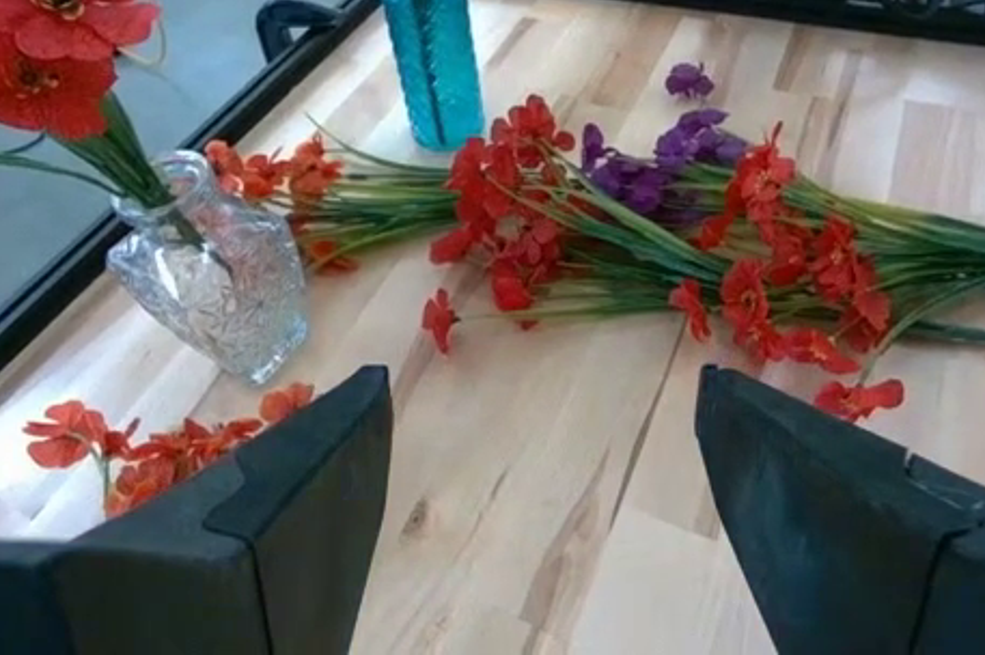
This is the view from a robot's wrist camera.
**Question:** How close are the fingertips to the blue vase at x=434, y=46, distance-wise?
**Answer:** 0.382 metres

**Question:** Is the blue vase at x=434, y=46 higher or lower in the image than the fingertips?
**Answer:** higher

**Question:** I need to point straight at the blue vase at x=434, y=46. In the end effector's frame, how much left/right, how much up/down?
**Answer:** left: 0.044 metres, then up: 0.040 metres

